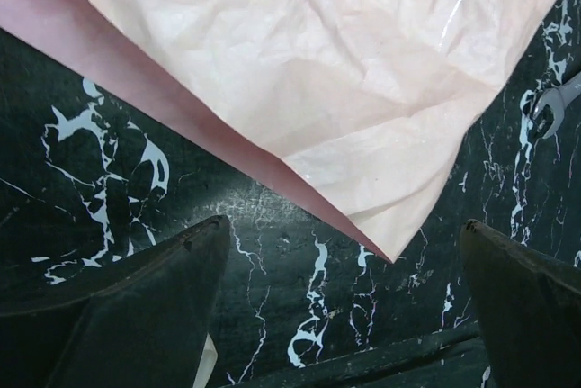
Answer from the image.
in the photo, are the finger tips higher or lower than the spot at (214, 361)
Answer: higher
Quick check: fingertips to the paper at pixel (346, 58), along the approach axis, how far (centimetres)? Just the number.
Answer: 8.9
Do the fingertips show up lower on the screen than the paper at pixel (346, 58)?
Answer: yes
